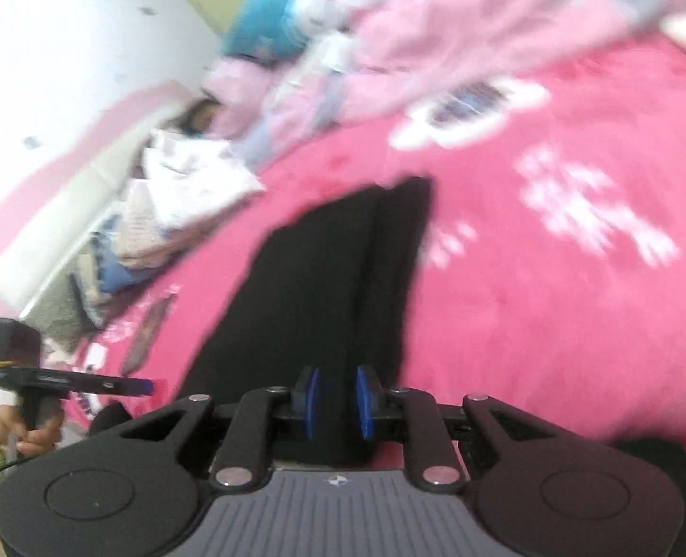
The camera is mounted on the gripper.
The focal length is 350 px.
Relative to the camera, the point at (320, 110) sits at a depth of 74.1cm.
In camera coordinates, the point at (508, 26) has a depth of 43.1cm.
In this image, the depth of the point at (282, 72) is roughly 100.4cm.
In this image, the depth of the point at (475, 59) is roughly 48.0cm.
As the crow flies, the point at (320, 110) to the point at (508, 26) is 45.1cm.
